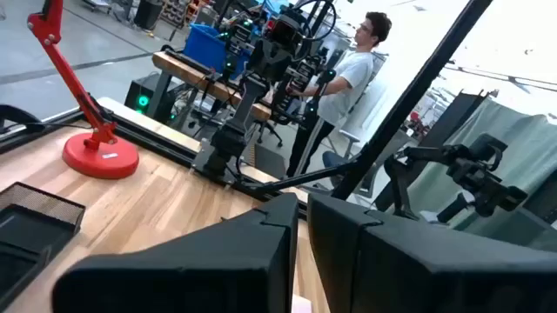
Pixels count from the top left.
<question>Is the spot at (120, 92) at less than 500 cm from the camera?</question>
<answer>Yep.</answer>
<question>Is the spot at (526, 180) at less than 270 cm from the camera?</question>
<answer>Yep.</answer>
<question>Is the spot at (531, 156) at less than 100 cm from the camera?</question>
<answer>Nope.</answer>
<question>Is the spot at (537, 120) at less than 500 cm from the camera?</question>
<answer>Yep.</answer>
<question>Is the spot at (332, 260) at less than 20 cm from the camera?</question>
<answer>Yep.</answer>
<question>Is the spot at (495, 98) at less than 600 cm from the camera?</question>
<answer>Yep.</answer>
